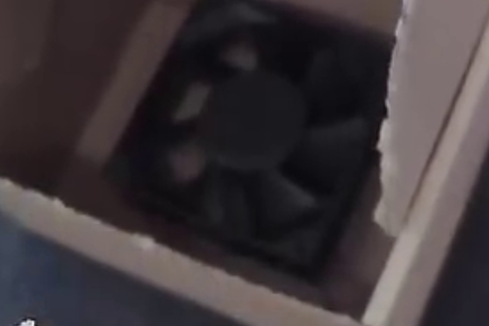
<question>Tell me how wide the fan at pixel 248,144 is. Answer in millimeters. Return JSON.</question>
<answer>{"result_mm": 95}</answer>
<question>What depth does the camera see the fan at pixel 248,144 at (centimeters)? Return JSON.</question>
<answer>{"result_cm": 37.7}</answer>
